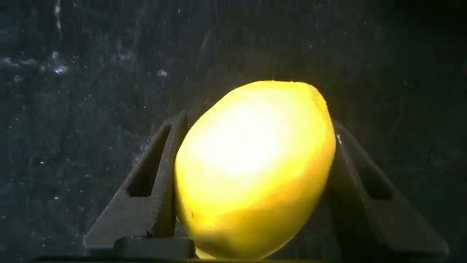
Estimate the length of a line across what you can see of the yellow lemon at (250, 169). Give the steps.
Physical span ~ 6.0 cm
Edges: (175, 169), (329, 169)
Span in the image = 329 - 175 = 154 px
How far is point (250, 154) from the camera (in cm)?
8.1
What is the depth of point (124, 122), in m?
0.146
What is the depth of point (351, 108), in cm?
13.6
